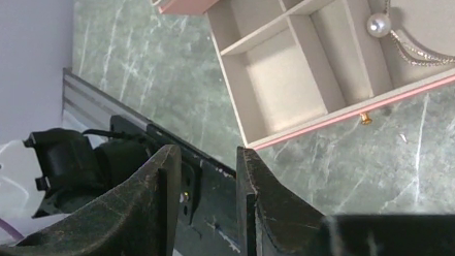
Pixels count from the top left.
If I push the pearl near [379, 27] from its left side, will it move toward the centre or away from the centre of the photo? away from the centre
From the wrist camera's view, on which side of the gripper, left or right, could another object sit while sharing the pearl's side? right
